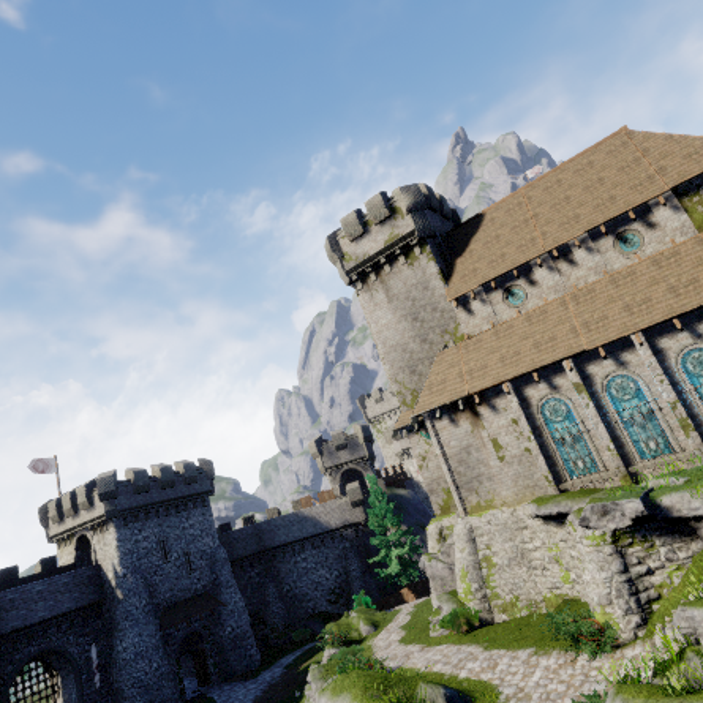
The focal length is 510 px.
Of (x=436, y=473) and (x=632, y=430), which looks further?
(x=436, y=473)

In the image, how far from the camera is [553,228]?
29313 millimetres

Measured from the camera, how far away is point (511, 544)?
85.5ft

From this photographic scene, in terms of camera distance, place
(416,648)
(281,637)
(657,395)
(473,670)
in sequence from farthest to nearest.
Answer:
1. (281,637)
2. (416,648)
3. (657,395)
4. (473,670)

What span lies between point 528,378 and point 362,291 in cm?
1328

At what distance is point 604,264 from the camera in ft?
90.3

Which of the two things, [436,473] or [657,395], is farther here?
[436,473]

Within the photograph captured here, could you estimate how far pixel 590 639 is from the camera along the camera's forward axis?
1880 centimetres

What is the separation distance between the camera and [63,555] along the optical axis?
41981 mm

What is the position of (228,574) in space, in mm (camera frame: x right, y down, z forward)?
(-11044, 19404, 44468)

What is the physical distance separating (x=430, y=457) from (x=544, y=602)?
982 centimetres

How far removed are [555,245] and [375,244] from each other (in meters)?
11.2

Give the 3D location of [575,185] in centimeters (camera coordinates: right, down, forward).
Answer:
(1257, -956, 3010)

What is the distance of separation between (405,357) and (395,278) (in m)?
5.33

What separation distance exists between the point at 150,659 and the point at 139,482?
12.3 metres

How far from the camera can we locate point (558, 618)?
64.1 feet

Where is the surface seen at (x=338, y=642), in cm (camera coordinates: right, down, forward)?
(-101, 1749, 3181)

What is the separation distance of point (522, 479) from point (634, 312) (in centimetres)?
941

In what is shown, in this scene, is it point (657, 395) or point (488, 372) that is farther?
point (488, 372)

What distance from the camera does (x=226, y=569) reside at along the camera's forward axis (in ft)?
146

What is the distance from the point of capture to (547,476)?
25.5 m

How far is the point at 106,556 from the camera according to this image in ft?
126

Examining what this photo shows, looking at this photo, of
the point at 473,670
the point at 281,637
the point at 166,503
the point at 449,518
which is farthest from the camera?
the point at 281,637
